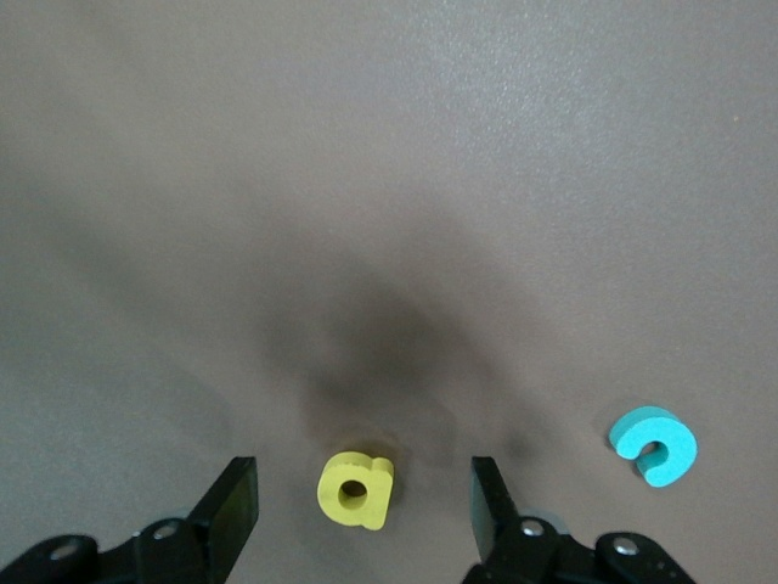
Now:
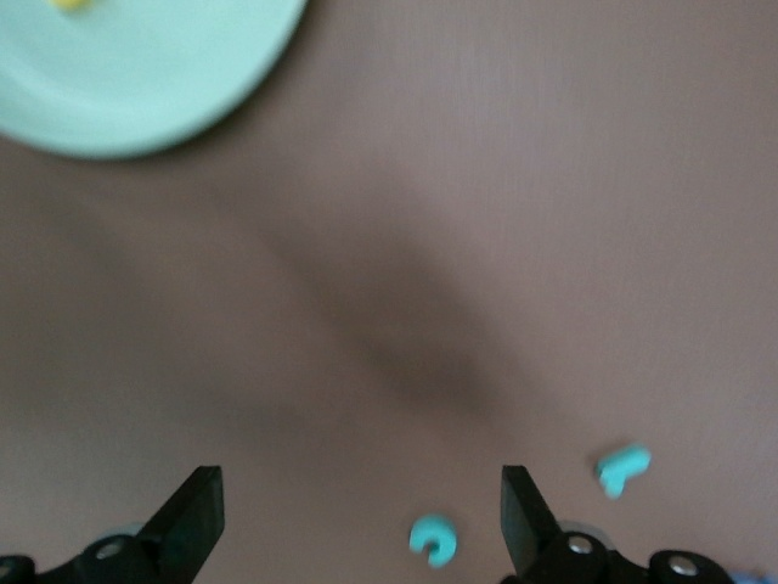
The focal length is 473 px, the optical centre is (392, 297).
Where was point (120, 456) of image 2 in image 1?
[128, 284]
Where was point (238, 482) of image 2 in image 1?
[326, 332]
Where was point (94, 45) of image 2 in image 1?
out of view
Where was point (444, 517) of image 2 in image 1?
[675, 401]
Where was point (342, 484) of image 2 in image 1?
[505, 338]
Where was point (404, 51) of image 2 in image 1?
out of view
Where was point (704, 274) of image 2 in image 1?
out of view
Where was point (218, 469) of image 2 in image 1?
on the gripper
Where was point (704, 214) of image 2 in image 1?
out of view
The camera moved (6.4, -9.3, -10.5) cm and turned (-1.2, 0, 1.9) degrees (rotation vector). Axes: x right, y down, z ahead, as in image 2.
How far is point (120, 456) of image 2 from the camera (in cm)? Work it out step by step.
Same point in image 1: (128, 284)
Lens distortion: small
Corrected for the turn = (128, 284) rotated by (1.2, 0, -1.9) degrees = (127, 283)
Shift in y = 283 − 456 = -173 px
Pixels from centre = 283 − 297 = -14 px
Depth = (focal length × move down − pixels from centre × move ahead) / shift = (473 × (-9.3) − (-14) × (-10.5)) / (-173) = (-4398.9 − 147) / (-173) = -4545.9 / (-173) = 26.3 cm
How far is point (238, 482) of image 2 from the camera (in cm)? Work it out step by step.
Same point in image 1: (326, 332)
Lens distortion: small
Corrected for the turn = (326, 332) rotated by (1.2, 0, -1.9) degrees = (327, 324)
Shift in y = 324 − 482 = -158 px
Pixels from centre = 324 − 297 = 27 px
Depth = (focal length × move down − pixels from centre × move ahead) / shift = (473 × (-9.3) − 27 × (-10.5)) / (-158) = (-4398.9 − (-283.5)) / (-158) = -4115.4 / (-158) = 26.0 cm
